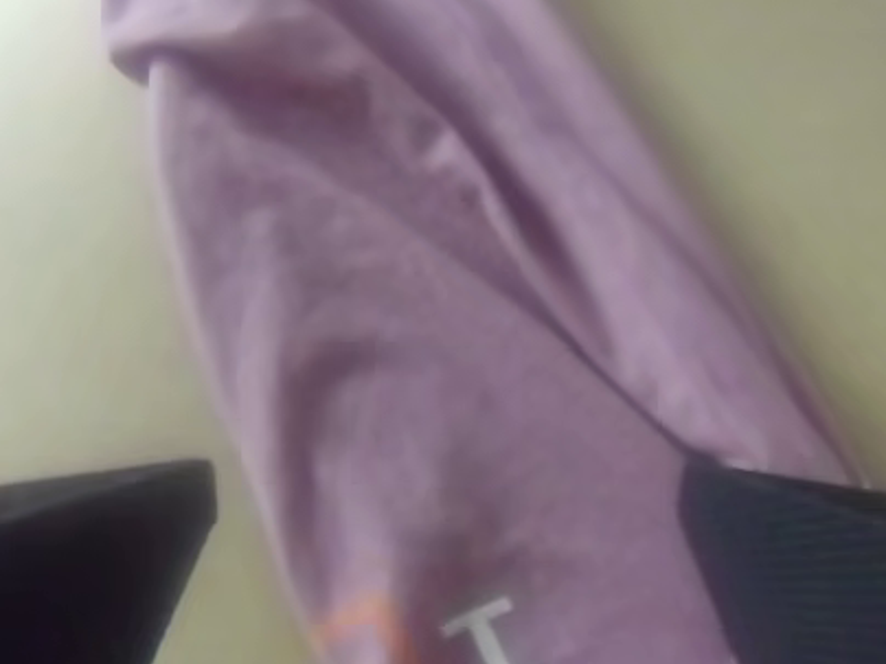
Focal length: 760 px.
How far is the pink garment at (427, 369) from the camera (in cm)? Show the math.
Actual size: about 14.4 cm
Edge pixels: (237, 441), (721, 260)
Size in the image = sqrt((721 - 237)^2 + (441 - 260)^2) = 517 px
Distance from the camera = focal length * actual size / size in the image = 760 * 14.4 / 517 = 21.2 cm
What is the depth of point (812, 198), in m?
0.215
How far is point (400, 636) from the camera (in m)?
0.173
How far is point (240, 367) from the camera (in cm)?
19.4
